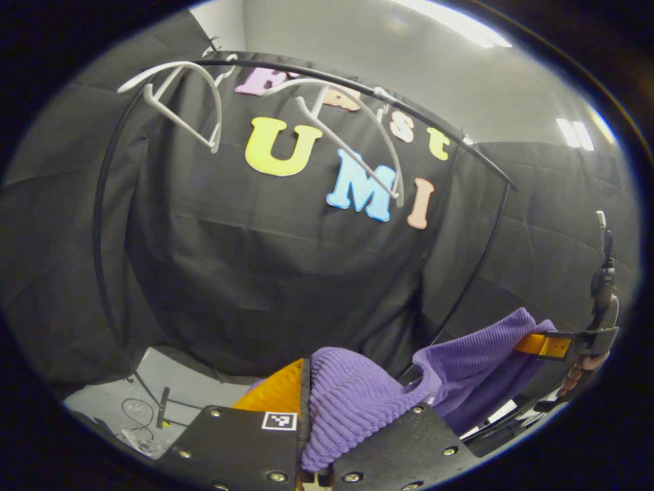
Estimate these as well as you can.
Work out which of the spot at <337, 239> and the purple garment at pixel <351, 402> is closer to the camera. The purple garment at pixel <351, 402>, it seems.
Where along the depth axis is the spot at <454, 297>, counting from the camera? Its depth is about 97.1cm.
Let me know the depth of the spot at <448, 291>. That's 100.9cm.
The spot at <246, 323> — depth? Approximately 94.2cm.
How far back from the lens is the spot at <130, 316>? Somewhere near 77.8cm.
